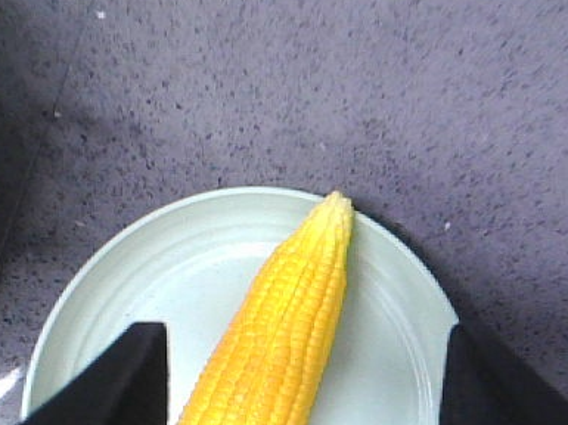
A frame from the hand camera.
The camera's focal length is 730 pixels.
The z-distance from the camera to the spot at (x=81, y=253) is 36.4cm.
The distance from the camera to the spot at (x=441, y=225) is 37.0cm.
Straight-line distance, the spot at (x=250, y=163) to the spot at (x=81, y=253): 9.4cm.
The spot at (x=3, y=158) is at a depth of 37.4cm.
